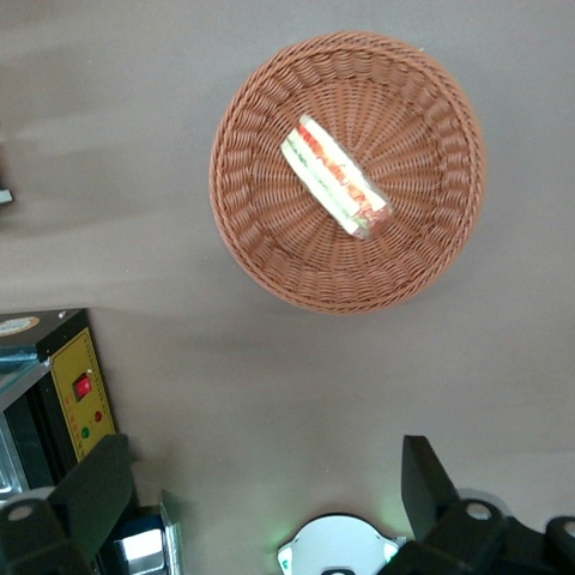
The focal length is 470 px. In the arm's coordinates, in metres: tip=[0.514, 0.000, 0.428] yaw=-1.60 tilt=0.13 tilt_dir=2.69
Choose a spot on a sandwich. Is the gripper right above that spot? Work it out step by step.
Sandwich: at (334, 177)
Going straight down, the gripper lands at: (309, 239)
Error right in the picture ≈ 0.028 m
Error up in the picture ≈ 0.076 m
Picture right, in the arm's axes = (cos(yaw), sin(yaw)) = (cos(-1.60), sin(-1.60)) = (-0.029, -1.000)
Picture up, in the arm's axes = (-sin(yaw), cos(yaw)) = (1.000, -0.029)
Move = error right * picture right + error up * picture up = 0.028 * (-0.029, -1.000) + 0.076 * (1.000, -0.029) = (0.075, -0.030) m
Target = tip + move = (0.514, 0.000) + (0.075, -0.030) = (0.589, -0.030) m
Length of the move = sqrt(0.075^2 + (-0.030)^2) = 0.081 m
Lined up (within 0.02 m)? 0.081 >= 0.02, so no
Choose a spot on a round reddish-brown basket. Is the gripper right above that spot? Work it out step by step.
Round reddish-brown basket: at (264, 246)
Going straight down, the gripper lands at: (309, 239)
Error right in the picture ≈ -0.055 m
Error up in the picture ≈ -0.007 m
Picture right, in the arm's axes = (cos(yaw), sin(yaw)) = (cos(-1.60), sin(-1.60)) = (-0.029, -1.000)
Picture up, in the arm's axes = (-sin(yaw), cos(yaw)) = (1.000, -0.029)
Move = error right * picture right + error up * picture up = -0.055 * (-0.029, -1.000) + (-0.007) * (1.000, -0.029) = (-0.005, 0.055) m
Target = tip + move = (0.514, 0.000) + (-0.005, 0.055) = (0.509, 0.055) m
Length of the move = sqrt((-0.005)^2 + 0.055^2) = 0.055 m
Lined up (within 0.02 m)? 0.055 >= 0.02, so no
